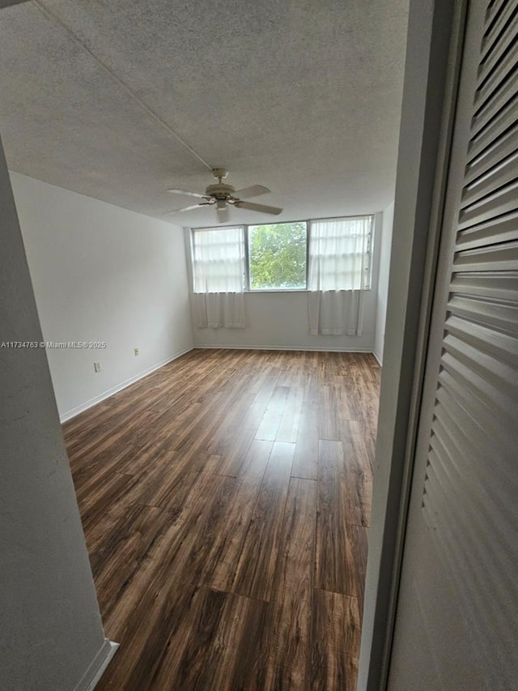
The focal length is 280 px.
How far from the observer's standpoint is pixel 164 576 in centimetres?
130

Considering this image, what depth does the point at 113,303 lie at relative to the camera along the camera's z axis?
139 inches

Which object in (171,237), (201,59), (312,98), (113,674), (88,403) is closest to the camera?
(113,674)

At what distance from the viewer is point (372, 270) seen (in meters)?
4.53

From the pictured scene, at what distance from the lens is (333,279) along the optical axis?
466cm

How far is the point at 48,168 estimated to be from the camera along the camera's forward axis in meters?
2.31

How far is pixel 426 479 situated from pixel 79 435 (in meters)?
2.87

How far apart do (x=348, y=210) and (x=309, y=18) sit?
129 inches

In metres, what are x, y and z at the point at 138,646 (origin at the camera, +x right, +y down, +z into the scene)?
(-0.46, 1.14, 1.06)

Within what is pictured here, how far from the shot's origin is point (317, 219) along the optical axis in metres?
4.50

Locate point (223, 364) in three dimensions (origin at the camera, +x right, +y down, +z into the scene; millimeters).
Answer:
(-564, 311, 4484)

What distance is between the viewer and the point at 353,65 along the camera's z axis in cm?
130

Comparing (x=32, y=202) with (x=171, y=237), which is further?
(x=171, y=237)

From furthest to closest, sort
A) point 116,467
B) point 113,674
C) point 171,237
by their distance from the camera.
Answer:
point 171,237
point 116,467
point 113,674

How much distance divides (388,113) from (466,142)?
1.68 metres

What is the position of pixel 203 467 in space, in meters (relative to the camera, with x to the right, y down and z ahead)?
(-0.40, 0.89, 2.04)

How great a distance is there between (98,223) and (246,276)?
2439 mm

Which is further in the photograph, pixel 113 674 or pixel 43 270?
pixel 43 270

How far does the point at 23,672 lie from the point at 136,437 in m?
1.81

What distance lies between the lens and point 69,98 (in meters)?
1.45

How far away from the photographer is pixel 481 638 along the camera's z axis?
0.35m

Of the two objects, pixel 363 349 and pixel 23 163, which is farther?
pixel 363 349

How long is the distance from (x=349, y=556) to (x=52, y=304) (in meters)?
3.14
